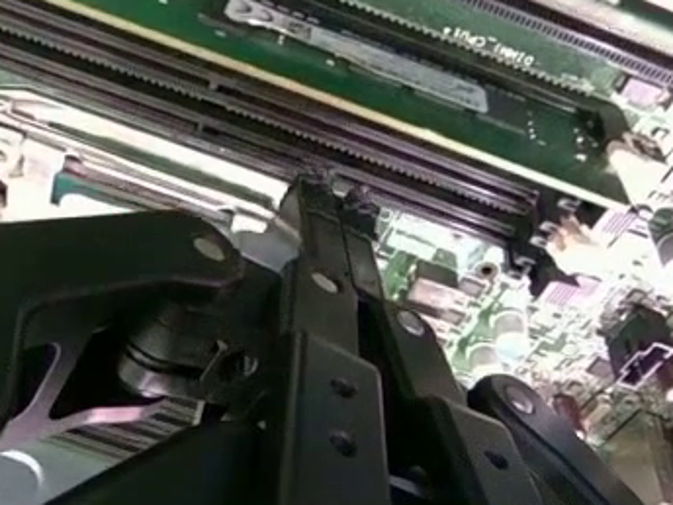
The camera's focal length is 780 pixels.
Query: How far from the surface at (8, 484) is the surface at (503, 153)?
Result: 18.6 centimeters.
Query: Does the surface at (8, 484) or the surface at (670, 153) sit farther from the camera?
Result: The surface at (8, 484).
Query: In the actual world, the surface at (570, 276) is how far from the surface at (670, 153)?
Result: 3.1 centimeters.
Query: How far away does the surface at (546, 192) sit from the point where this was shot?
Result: 16.2 centimeters.
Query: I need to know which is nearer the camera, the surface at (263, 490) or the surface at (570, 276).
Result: The surface at (263, 490).
